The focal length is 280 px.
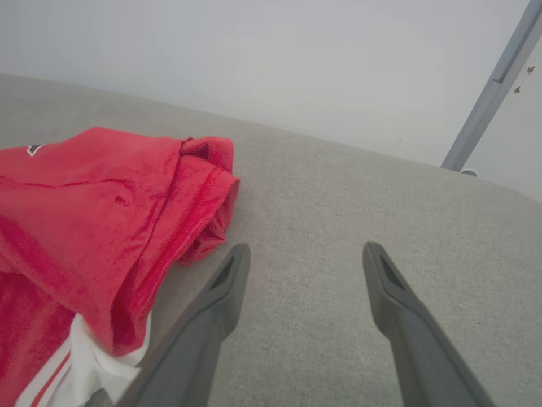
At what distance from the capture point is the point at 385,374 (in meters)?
0.187

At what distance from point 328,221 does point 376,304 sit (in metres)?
0.201

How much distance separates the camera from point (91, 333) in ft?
0.562

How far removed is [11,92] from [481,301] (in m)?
0.699

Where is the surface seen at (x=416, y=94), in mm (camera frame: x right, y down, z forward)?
(269, -202, 492)

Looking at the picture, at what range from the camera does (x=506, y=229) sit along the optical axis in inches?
11.92

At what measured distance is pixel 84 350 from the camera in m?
0.170

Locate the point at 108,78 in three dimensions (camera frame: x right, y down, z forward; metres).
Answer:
(-0.360, -0.278, 0.653)

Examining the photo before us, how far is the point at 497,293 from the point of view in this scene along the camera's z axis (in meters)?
0.235

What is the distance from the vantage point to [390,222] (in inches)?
11.33

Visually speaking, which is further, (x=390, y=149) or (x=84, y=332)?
(x=390, y=149)

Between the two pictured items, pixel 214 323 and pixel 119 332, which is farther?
pixel 119 332

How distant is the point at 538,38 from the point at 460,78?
153mm

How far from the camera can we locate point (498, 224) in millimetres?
307

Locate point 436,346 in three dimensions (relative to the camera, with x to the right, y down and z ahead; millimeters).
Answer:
(39, 34, 62)

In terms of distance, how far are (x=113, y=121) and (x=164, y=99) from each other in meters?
0.273

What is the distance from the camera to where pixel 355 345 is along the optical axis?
7.87 inches

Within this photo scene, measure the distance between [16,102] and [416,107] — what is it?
2.170ft

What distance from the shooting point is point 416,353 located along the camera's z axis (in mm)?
62

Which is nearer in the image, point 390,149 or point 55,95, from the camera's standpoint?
point 55,95

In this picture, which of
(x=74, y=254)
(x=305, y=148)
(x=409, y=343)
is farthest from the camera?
(x=305, y=148)

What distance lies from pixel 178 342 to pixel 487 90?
0.673 metres

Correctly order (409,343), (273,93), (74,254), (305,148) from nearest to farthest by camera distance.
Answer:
(409,343)
(74,254)
(305,148)
(273,93)
